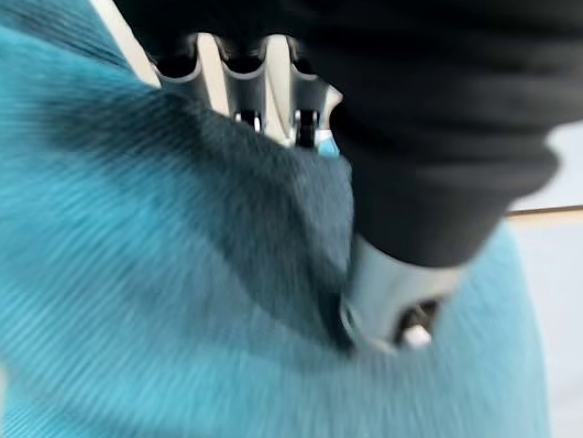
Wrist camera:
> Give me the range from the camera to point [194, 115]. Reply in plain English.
Seen from the camera, point [194, 115] lies at a depth of 10.4 centimetres.
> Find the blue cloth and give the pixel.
[142, 304]
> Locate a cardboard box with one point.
The camera can't see the cardboard box from here.
